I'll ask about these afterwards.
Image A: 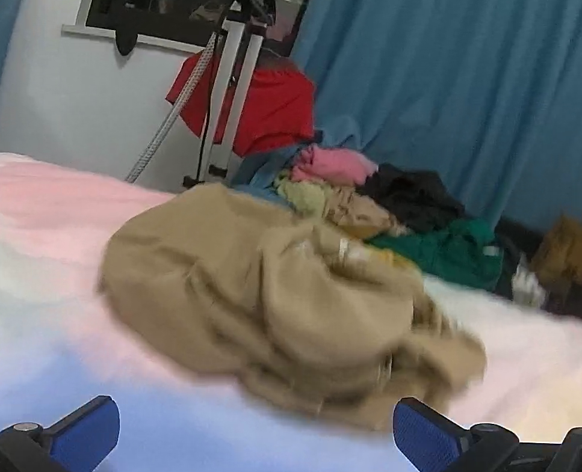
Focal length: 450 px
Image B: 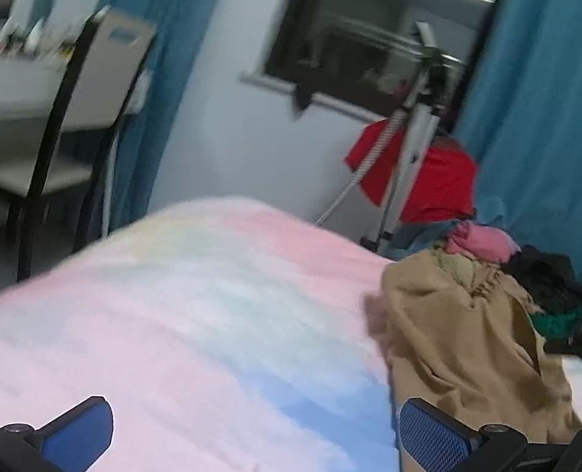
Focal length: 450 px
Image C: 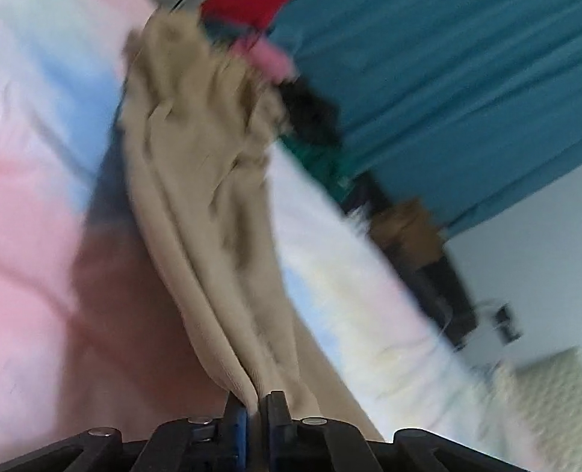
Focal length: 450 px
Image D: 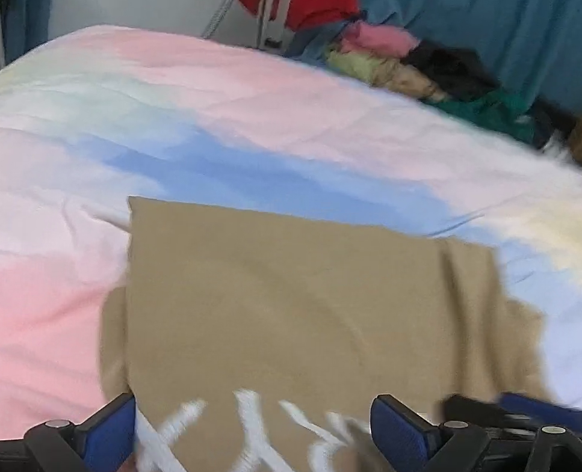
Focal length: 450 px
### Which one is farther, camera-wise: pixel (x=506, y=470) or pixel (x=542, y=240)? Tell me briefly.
Pixel (x=542, y=240) is more distant.

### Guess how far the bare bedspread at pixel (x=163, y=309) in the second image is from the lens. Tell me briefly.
Somewhere near 33.1 cm.

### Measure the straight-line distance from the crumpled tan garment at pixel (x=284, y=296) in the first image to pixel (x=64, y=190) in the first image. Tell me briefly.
Around 28.1 cm.

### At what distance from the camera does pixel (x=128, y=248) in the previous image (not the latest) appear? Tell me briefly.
Around 30.2 cm.

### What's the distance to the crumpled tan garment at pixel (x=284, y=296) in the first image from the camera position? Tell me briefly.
It's roughly 25.5 cm from the lens.

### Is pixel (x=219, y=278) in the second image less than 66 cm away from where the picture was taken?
Yes

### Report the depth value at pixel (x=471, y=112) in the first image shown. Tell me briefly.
Maybe 149.0 cm.

